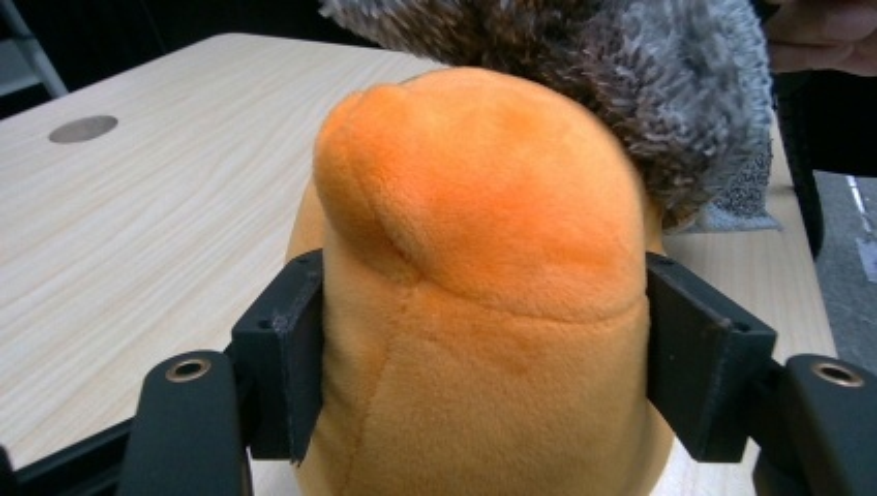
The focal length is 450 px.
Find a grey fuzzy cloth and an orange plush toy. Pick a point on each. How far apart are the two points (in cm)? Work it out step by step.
Grey fuzzy cloth: at (658, 60), depth ≈ 10.0 cm
Orange plush toy: at (478, 220), depth ≈ 6.6 cm
Difference in the image plane ≈ 5.8 cm
Depth difference = 10.0 - 6.6 = 3.4 cm
Total distance = sqrt(difference in the image plane^2 + depth difference^2) = sqrt(5.8^2 + 3.4^2) = 6.7 cm
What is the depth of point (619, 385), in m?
0.073
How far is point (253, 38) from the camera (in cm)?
53.3
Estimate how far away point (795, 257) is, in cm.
23.5
